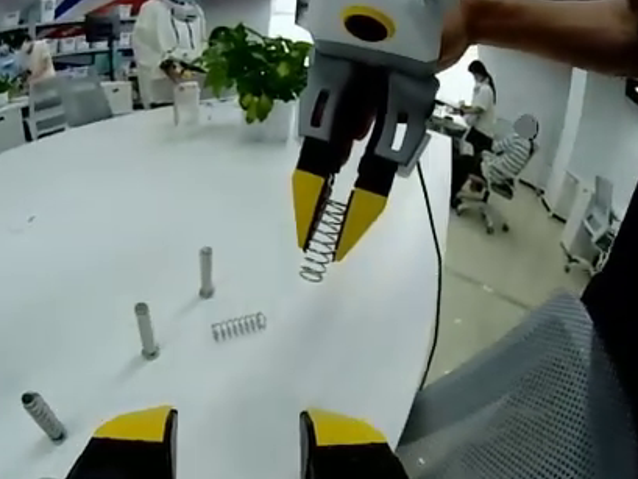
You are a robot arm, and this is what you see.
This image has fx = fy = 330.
Query: Would you say the point at (x=161, y=434) lies more than 0.2 m from where the camera is? Answer in JSON.
Result: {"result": false}
Query: At what distance from the camera does the point at (x=331, y=80) appear, in metres? Answer in JSON.
Result: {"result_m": 0.194}
Query: Identify the one closer to the camera: the point at (x=161, y=259) or the point at (x=170, y=127). Answer in JSON.
Result: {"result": "point at (x=161, y=259)"}
